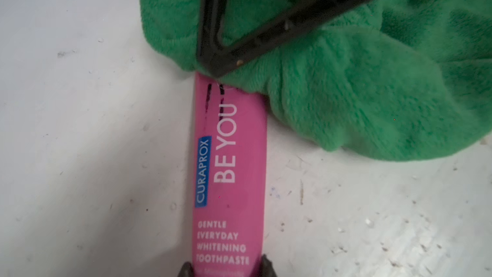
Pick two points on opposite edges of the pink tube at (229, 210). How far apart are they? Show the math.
Real size ≈ 3.0 cm
Edge pixels: (193, 209), (263, 211)
Size in pixels = √((263 - 193)² + (211 - 209)²) = 70 px
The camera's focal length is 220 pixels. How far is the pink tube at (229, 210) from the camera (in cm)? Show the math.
Depth = focal length · real size / size in pixels = 220 · 3.0 / 70 = 9.4 cm
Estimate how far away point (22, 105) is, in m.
0.154
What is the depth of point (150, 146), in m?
0.128
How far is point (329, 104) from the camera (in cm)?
8.7
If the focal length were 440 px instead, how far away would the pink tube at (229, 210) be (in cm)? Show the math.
Depth = focal length · real size / size in pixels = 440 · 3.0 / 70 = 18.9 cm
